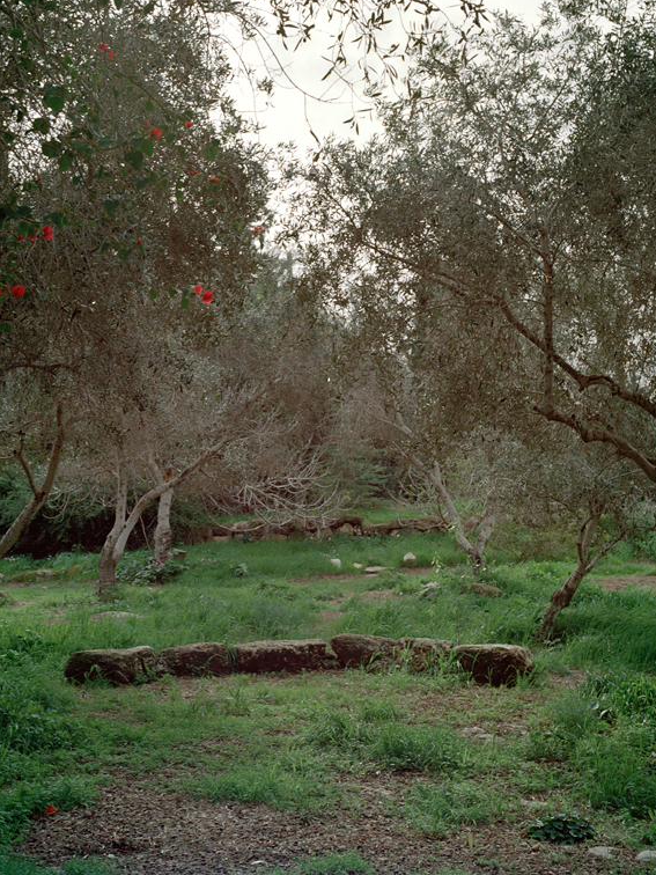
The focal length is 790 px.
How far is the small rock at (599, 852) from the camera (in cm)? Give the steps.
Edge pixels: (588, 848), (614, 854)
True span ≈ 16.9 cm
Apparent span = √((614 - 588)² + (854 - 848)²) = 27 px
Depth = focal length × true span / apparent span = 790 × 16.9 / 27 = 494.5 cm
